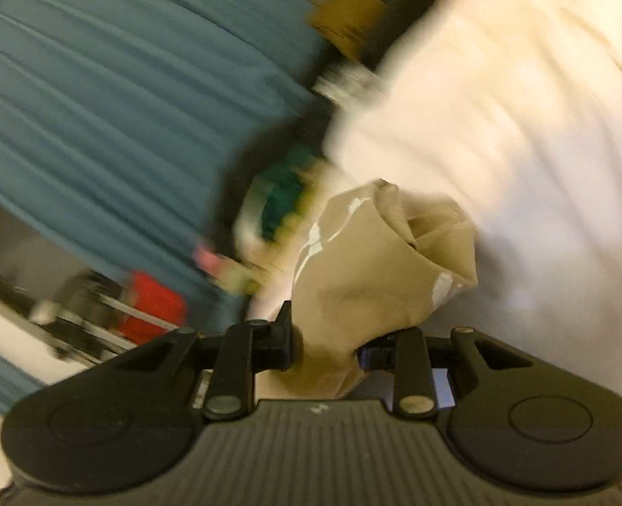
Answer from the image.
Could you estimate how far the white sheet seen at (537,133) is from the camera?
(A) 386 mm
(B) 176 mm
B
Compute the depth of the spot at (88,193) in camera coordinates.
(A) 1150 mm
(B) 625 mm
A
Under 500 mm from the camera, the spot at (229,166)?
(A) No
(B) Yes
A
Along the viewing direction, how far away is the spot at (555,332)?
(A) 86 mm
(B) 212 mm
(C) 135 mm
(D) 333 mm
C
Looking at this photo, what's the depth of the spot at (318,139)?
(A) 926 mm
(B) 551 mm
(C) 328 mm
A
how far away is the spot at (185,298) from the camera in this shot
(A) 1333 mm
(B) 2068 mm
A
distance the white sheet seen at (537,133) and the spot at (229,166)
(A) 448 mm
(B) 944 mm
B
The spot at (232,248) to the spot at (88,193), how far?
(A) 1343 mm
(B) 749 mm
B
